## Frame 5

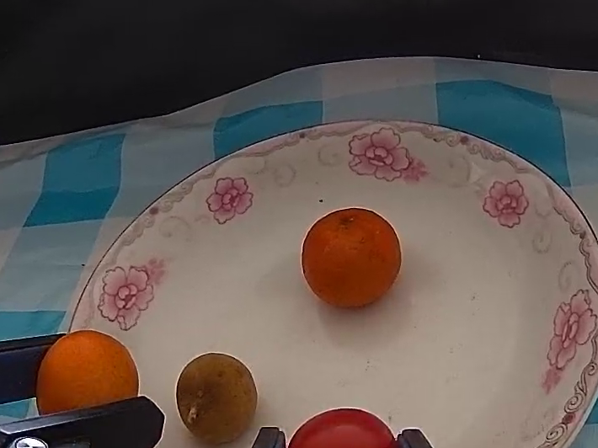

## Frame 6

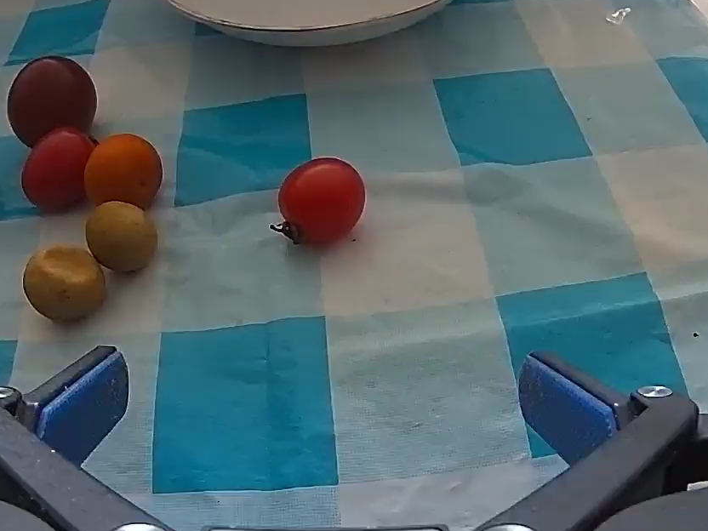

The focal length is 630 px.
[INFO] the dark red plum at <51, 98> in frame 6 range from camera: 24.9 cm
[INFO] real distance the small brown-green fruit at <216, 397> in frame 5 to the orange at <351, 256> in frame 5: 6.6 cm
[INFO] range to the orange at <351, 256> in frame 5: 21.3 cm
